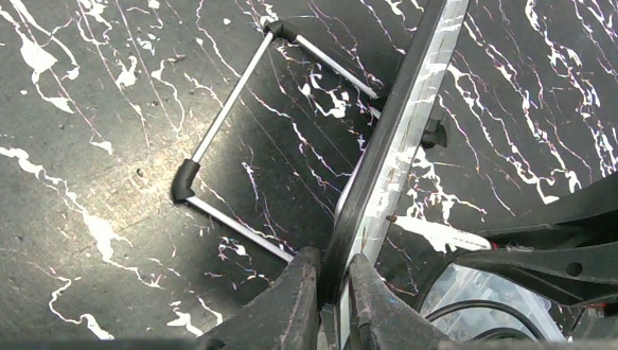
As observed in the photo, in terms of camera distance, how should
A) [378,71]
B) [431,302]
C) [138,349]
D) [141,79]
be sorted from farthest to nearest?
[378,71]
[431,302]
[141,79]
[138,349]

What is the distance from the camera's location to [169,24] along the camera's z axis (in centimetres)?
31.7

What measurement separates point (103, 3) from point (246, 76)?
9.8cm

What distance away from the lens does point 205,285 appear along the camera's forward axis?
0.29 m

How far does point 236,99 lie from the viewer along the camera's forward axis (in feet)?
1.07

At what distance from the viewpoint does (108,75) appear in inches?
11.59

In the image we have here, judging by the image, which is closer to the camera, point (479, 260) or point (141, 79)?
point (479, 260)

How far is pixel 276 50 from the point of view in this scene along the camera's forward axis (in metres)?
0.35

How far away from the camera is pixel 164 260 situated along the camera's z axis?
0.29 metres

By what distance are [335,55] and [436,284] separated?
0.658 feet

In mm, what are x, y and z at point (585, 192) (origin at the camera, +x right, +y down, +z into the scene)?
(151, 9, 238)

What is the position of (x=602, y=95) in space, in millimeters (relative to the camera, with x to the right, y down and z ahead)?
(352, -95, 528)

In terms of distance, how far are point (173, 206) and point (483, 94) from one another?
30.9 centimetres

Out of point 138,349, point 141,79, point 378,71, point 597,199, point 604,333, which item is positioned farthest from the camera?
point 604,333

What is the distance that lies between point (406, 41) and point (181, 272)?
270 mm

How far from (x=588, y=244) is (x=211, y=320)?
232 mm

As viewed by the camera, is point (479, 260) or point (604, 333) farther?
point (604, 333)

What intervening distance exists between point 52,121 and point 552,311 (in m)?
0.45

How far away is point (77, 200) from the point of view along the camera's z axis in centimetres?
27.2

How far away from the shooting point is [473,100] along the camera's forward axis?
43.1 cm

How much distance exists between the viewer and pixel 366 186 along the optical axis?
125 millimetres

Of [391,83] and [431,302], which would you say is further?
[391,83]

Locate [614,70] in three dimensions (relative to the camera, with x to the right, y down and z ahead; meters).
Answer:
(0.381, -0.131, 0.551)
